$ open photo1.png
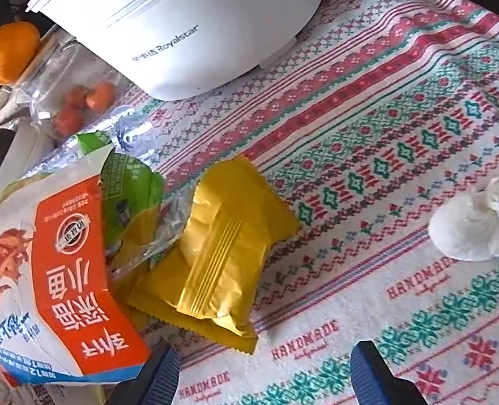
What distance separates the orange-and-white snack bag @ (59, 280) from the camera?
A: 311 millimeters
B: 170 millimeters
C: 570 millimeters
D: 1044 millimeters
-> B
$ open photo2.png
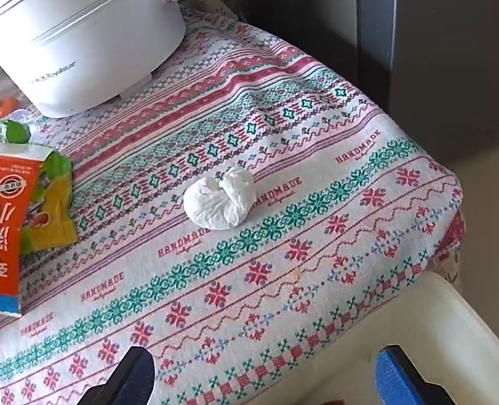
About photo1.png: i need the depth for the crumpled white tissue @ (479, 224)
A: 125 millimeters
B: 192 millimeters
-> A
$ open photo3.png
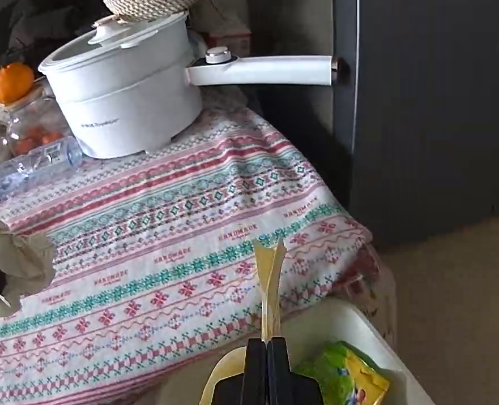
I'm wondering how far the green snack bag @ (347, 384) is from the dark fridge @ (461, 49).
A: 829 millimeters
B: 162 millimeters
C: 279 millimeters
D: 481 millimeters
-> D
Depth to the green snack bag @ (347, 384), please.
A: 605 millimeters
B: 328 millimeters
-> B
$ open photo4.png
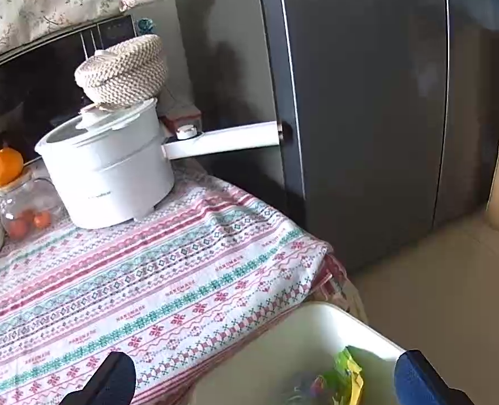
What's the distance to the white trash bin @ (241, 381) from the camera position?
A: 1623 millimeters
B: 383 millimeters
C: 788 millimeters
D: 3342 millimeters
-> B
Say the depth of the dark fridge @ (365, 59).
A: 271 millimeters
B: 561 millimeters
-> B
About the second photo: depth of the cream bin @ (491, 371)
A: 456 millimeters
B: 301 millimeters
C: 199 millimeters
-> C
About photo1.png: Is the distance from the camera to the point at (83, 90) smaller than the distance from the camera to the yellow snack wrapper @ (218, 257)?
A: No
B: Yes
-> A
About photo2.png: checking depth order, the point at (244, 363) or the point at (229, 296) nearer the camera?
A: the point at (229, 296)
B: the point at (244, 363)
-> B
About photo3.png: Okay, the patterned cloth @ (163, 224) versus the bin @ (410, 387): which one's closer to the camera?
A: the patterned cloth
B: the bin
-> B
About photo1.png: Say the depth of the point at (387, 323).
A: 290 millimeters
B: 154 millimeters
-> B
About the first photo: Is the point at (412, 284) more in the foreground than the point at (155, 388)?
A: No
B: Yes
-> A
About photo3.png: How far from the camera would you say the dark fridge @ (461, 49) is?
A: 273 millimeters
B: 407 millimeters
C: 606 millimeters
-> B
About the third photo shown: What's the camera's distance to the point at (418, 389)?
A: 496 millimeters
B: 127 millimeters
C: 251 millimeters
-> C
